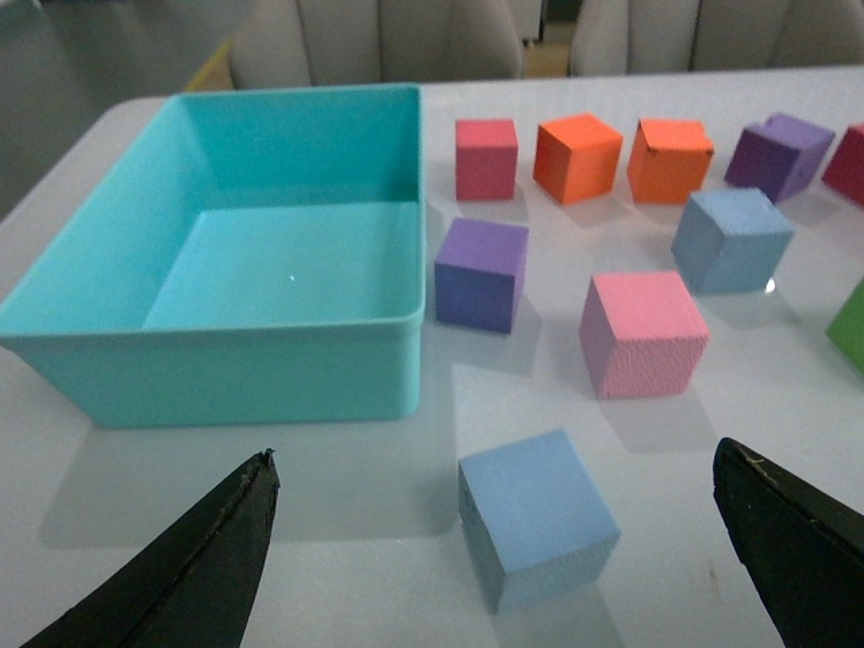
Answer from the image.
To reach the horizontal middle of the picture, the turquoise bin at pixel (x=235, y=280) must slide right.
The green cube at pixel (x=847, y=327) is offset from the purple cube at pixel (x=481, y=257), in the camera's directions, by 26.4 cm right, 4.9 cm down and 0.7 cm forward.
